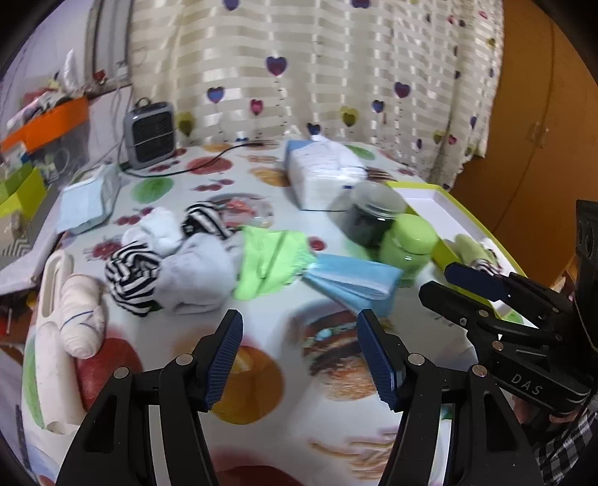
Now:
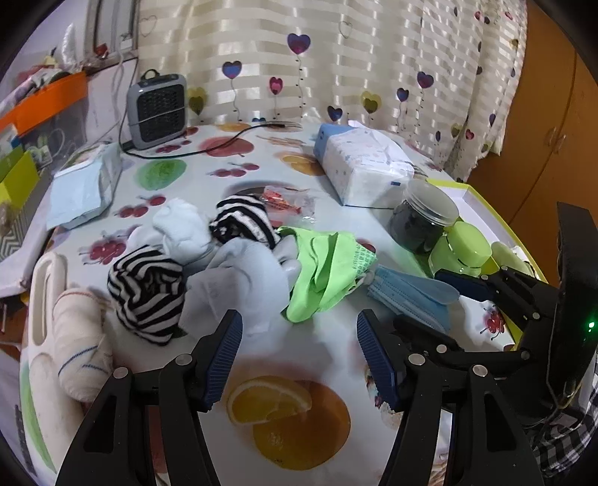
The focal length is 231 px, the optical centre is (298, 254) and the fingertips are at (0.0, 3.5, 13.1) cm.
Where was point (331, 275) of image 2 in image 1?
[276, 264]
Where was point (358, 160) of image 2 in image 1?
[309, 169]
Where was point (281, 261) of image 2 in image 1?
[228, 248]
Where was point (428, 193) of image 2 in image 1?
[374, 192]
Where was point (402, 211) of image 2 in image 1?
[351, 210]
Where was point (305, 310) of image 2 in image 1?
[251, 291]
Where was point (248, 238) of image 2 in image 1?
[205, 232]
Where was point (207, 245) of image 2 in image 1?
[181, 241]
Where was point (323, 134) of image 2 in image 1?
[288, 149]
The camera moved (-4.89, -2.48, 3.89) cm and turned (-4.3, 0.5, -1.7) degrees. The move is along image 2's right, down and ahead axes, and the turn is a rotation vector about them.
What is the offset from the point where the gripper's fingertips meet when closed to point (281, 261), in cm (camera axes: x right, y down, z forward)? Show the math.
In image 1: (228, 248)
Lens distortion: small
Corrected for the turn = (228, 248) rotated by (4.3, -0.5, 1.7) degrees = (226, 228)
Shift in x = 226 - 281 = -55 px
Pixels from centre = 226 - 298 = -72 px
Depth = (focal length · move right - pixels from centre · move ahead) / shift = (231 · (-4.89) - (-72) · 3.89) / (-55) = (-1129.59 - (-280.08)) / (-55) = -849.51 / (-55) = 15.4 cm
Right of the camera = (x - centre x) · depth / focal length = (281 - 298) · 15.4 / 231 = -1.1 cm
Down from the camera = (y - centre y) · depth / focal length = (261 - 254) · 15.4 / 231 = 0.5 cm
From the fingertips = (right, down, depth) - fingertips = (-1.1, 0.5, 15.4) - (0.0, 3.5, 13.1) = (-1.1, -3.0, 2.3) cm
Would the fingertips close on that exact spot? no
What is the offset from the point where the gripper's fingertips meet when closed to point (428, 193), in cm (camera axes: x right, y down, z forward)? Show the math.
In image 1: (374, 192)
Lens distortion: too large to triangulate
Estimated depth ≈ 21.7 cm
Right of the camera ≈ 14.3 cm
Down from the camera ≈ -6.6 cm
From the fingertips = (right, down, depth) - fingertips = (14.3, -6.6, 21.7) - (0.0, 3.5, 13.1) = (14.3, -10.1, 8.6) cm
Would the fingertips close on that exact spot? no
